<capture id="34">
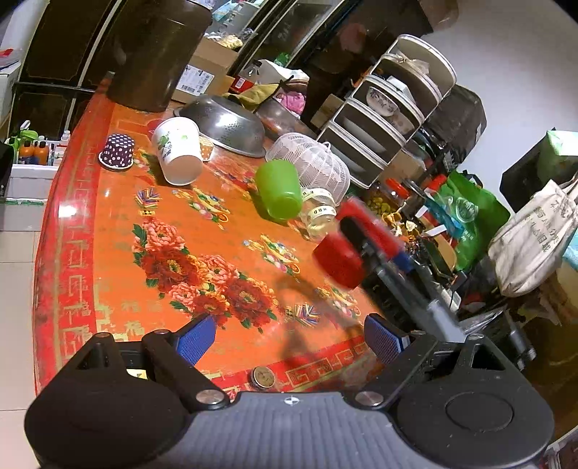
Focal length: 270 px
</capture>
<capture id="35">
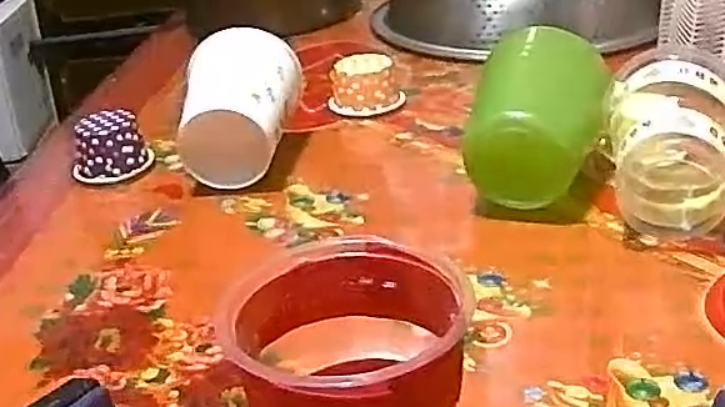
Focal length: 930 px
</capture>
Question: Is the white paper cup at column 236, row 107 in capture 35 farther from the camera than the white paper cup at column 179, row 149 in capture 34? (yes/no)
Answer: yes

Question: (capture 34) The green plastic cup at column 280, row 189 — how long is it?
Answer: ~0.100 m

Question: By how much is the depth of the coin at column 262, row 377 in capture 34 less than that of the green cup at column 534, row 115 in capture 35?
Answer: 0.237 m

